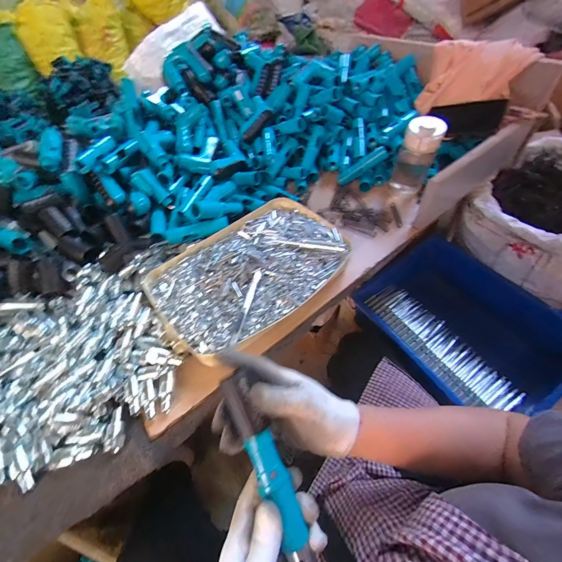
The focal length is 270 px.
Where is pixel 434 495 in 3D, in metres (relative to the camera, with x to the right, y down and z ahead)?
(0.145, 0.203, 0.260)

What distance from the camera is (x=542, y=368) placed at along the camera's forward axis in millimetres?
610

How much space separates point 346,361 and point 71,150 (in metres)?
0.76

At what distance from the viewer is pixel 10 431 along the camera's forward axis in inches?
14.53

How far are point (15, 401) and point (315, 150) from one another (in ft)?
2.46

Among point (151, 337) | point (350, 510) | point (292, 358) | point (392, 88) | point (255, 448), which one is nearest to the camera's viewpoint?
point (255, 448)

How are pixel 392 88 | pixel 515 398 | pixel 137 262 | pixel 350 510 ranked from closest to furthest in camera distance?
pixel 350 510 → pixel 137 262 → pixel 515 398 → pixel 392 88

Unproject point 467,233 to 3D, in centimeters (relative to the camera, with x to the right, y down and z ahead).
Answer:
(48.9, -12.6, 72.1)

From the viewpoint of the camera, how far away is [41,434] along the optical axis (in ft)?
1.22

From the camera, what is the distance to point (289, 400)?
0.873ft

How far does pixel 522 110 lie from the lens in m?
0.66

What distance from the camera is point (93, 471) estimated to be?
1.121 feet

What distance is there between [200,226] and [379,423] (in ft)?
1.49

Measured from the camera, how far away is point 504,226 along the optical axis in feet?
2.02

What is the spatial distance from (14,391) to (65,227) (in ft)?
0.95

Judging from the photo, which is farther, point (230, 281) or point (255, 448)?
point (230, 281)

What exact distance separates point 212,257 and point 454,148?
0.62 metres

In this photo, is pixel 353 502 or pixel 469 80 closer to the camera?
pixel 353 502

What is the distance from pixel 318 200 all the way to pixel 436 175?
266mm

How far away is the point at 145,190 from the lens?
0.57 metres

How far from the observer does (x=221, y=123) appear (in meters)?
0.73

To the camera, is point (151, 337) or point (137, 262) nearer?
point (151, 337)

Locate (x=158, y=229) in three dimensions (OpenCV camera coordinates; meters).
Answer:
(-0.252, -0.105, 0.561)
